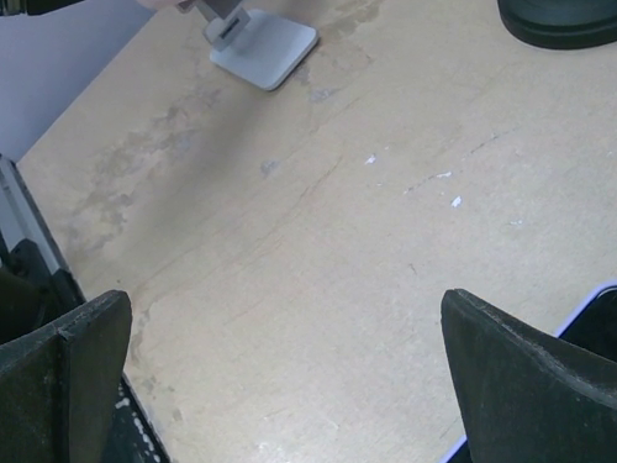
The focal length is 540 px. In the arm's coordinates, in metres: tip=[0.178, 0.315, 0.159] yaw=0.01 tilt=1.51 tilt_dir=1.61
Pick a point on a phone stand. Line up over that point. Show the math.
Phone stand: pixel (260, 42)
Spot straight below the gripper: (443, 430)
Error right in the picture: about -0.099 m
Error up in the picture: about 0.343 m
Picture right, in the arm's axes = (cos(yaw), sin(yaw)) = (cos(0.01), sin(0.01)) = (1.000, 0.010)
Picture up, in the arm's axes = (-sin(yaw), cos(yaw)) = (-0.010, 1.000)
Move = error right * picture right + error up * picture up = -0.099 * (1.000, 0.010) + 0.343 * (-0.010, 1.000) = (-0.102, 0.342) m
New position = tip + move = (0.178, 0.315) + (-0.102, 0.342) = (0.076, 0.657) m
Distance to move = sqrt((-0.102)^2 + 0.342^2) = 0.357 m
Already lined up (within 0.02 m)? 0.357 >= 0.02, so no
